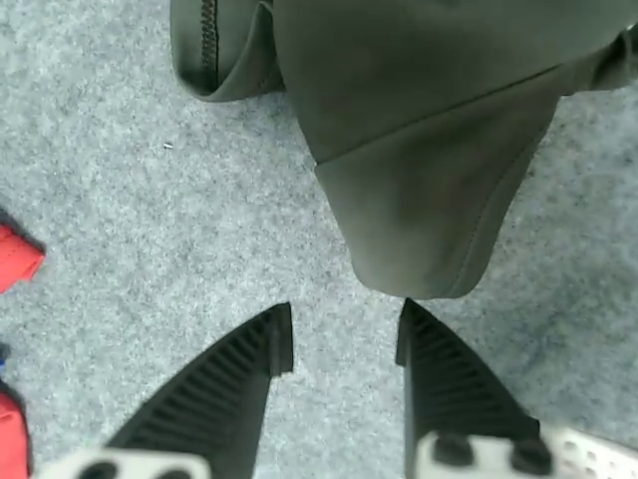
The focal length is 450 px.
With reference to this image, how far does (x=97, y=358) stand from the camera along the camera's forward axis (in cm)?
22.6

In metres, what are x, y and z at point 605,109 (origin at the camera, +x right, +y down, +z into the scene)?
(0.111, -0.051, 0.174)

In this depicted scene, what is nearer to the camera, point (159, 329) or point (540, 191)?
point (540, 191)

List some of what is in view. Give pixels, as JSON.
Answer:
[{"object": "dark shirt", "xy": [419, 151]}]

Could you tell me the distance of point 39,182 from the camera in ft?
0.67

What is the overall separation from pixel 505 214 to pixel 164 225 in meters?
0.15

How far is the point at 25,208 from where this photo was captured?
20.7 cm

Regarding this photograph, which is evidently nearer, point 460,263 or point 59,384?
point 460,263

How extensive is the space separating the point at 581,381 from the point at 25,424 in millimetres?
281

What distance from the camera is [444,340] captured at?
0.11 metres

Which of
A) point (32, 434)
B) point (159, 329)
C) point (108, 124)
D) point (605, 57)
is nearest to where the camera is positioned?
point (605, 57)

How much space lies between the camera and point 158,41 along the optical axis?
0.596 ft

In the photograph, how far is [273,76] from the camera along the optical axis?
6.98 inches

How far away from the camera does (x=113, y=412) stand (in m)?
0.23

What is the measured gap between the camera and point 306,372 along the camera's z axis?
0.708 feet

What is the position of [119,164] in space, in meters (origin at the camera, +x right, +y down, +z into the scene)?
(-0.087, -0.033, 0.197)

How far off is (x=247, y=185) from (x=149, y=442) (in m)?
0.13

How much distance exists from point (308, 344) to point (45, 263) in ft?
0.43
